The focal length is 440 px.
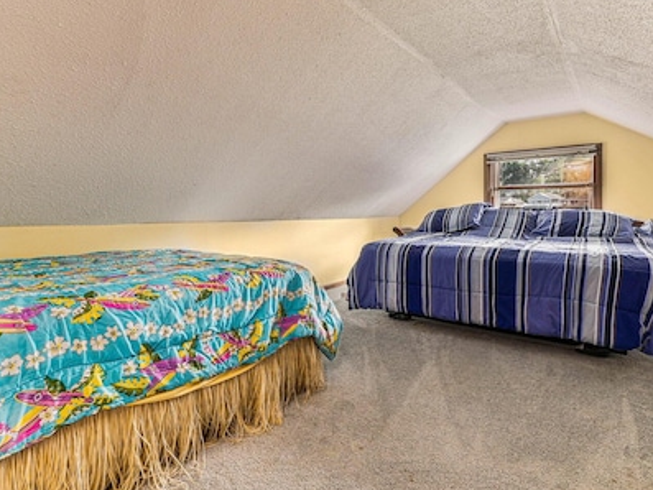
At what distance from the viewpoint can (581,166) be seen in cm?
475

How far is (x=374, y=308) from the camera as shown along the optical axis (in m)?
3.53

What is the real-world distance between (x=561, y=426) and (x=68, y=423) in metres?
1.78

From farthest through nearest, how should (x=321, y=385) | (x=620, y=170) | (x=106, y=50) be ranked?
(x=620, y=170)
(x=321, y=385)
(x=106, y=50)

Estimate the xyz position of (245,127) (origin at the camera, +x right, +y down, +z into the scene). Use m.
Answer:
(-0.51, -0.74, 2.69)

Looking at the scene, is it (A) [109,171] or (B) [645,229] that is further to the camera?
(B) [645,229]

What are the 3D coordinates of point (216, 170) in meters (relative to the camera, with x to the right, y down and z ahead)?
(-0.75, -0.52, 2.95)

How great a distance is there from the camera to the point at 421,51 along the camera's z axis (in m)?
2.84

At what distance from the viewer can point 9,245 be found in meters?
2.49

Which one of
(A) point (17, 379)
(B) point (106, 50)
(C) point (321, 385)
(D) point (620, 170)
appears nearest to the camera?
(A) point (17, 379)

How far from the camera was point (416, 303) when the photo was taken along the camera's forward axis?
3.27 metres

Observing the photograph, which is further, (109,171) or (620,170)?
(620,170)

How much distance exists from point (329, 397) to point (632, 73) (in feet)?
8.31

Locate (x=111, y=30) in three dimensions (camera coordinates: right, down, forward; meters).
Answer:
(-0.90, -0.89, 1.74)

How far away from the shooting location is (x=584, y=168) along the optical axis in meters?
4.74

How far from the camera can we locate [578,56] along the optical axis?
2.74m

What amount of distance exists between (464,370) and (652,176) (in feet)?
11.2

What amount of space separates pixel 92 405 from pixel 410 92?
2.93 metres

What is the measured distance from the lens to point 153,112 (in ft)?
7.34

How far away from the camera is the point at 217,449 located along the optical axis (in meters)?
1.68

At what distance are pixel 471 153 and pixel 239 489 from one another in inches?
187

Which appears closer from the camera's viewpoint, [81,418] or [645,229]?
[81,418]

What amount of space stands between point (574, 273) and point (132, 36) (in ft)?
8.70
